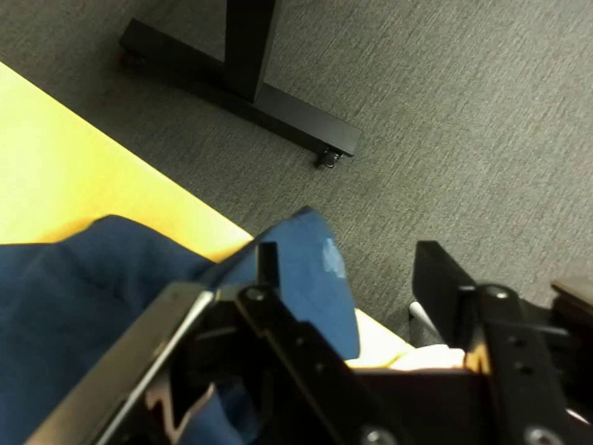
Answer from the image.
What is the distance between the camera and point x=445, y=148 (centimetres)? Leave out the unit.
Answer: 119.3
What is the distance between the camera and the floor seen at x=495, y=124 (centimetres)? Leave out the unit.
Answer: 122.5
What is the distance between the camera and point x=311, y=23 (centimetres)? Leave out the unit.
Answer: 118.3
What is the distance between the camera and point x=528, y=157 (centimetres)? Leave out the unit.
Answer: 122.6
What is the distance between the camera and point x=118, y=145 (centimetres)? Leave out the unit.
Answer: 33.7
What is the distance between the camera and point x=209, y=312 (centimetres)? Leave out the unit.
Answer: 11.9
